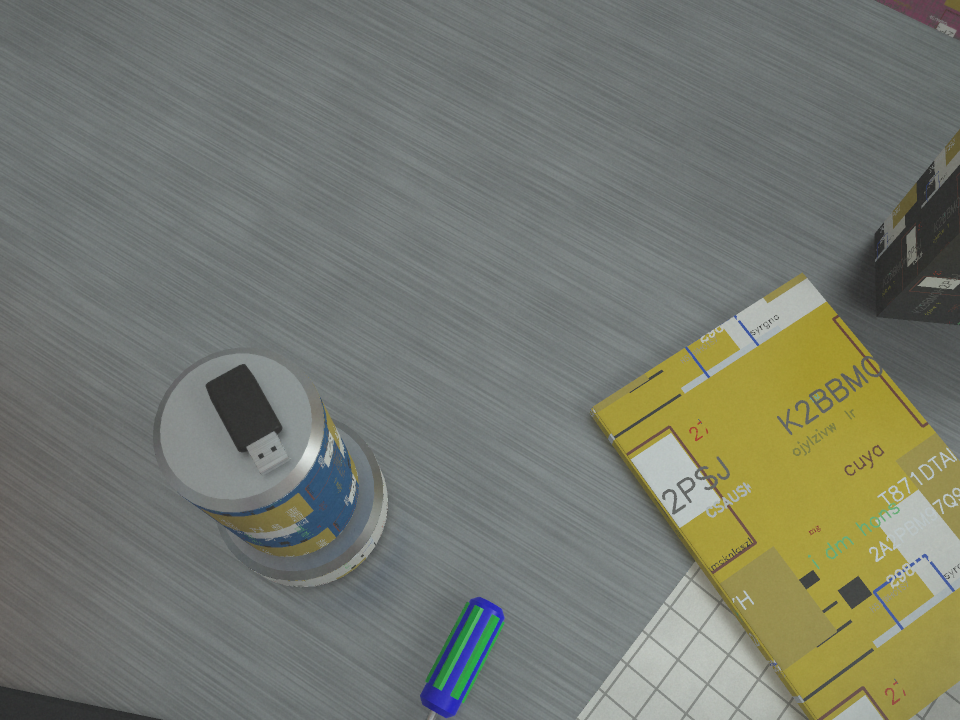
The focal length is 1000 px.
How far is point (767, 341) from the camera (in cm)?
54.8
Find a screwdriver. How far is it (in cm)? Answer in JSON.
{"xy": [462, 657], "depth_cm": 48.4}
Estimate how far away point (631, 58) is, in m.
0.623
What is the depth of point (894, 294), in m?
0.539
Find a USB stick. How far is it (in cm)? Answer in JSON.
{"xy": [248, 417], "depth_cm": 37.5}
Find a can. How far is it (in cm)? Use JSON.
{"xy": [232, 479], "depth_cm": 37.4}
